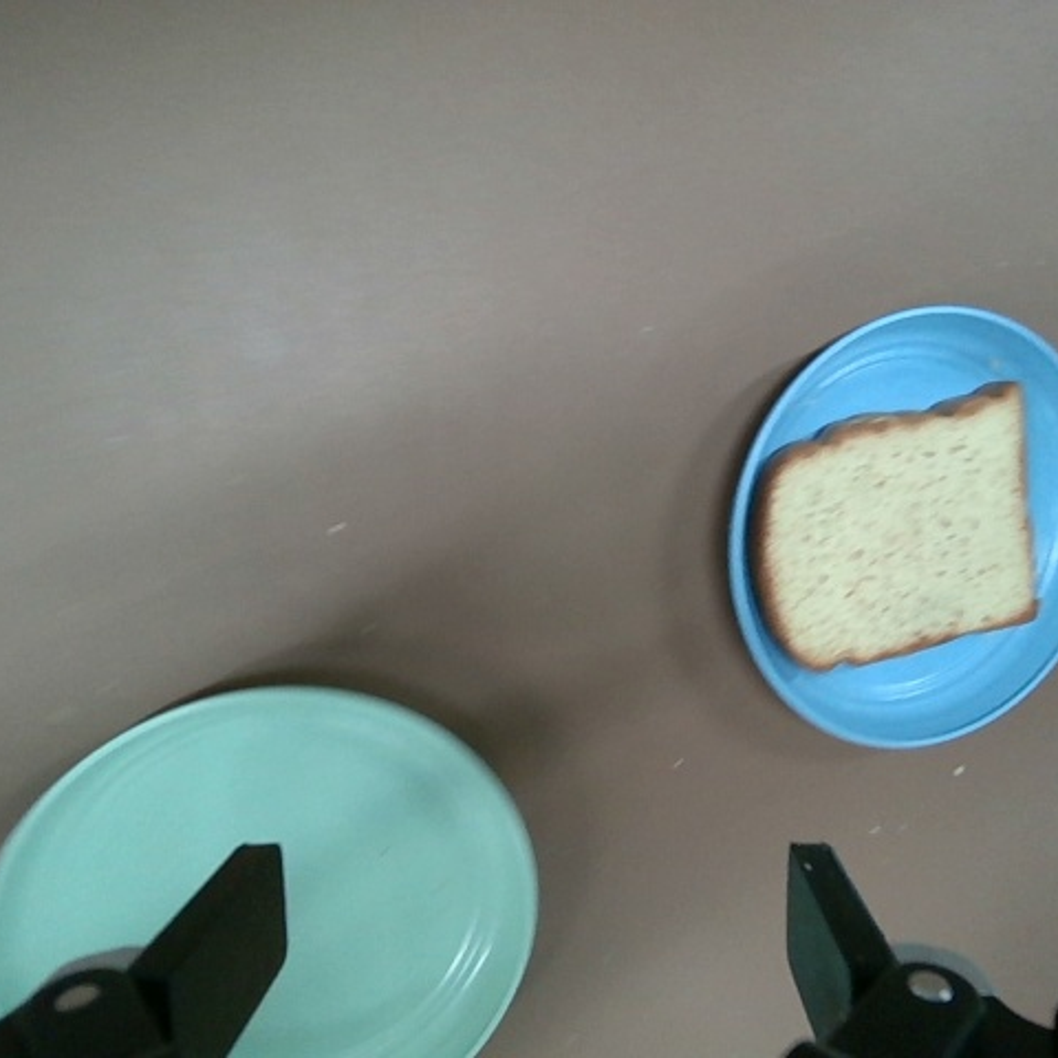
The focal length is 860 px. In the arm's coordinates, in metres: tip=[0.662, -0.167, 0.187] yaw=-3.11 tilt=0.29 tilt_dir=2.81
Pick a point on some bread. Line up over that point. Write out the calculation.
Bread: pixel (891, 527)
Where the gripper would land: (440, 605)
Gap right in the picture ≈ 0.198 m
Gap up in the picture ≈ 0.023 m
Picture right, in the arm's axes = (cos(yaw), sin(yaw)) = (cos(-3.11), sin(-3.11)) = (-1.000, -0.032)
Picture up, in the arm's axes = (-sin(yaw), cos(yaw)) = (0.032, -1.000)
Move = gap right × picture right + gap up × picture up = 0.198 × (-1.000, -0.032) + 0.023 × (0.032, -1.000) = (-0.197, -0.029) m
Goal = tip + move = (0.662, -0.167) + (-0.197, -0.029) = (0.465, -0.196) m
Distance to move = √((-0.197)² + (-0.029)²) = 0.199 m
Lined up before moving (within 0.02 m)? 0.199 ≥ 0.02, so no
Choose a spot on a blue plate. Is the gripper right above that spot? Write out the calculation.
Blue plate: pixel (907, 362)
Where the gripper would land: (440, 605)
Gap right in the picture ≈ 0.216 m
Gap up in the picture ≈ 0.095 m
Picture right, in the arm's axes = (cos(yaw), sin(yaw)) = (cos(-3.11), sin(-3.11)) = (-1.000, -0.032)
Picture up, in the arm's axes = (-sin(yaw), cos(yaw)) = (0.032, -1.000)
Move = gap right × picture right + gap up × picture up = 0.216 × (-1.000, -0.032) + 0.095 × (0.032, -1.000) = (-0.213, -0.102) m
Goal = tip + move = (0.662, -0.167) + (-0.213, -0.102) = (0.449, -0.269) m
Distance to move = √((-0.213)² + (-0.102)²) = 0.236 m
Lined up (within 0.02 m)? 0.236 ≥ 0.02, so no
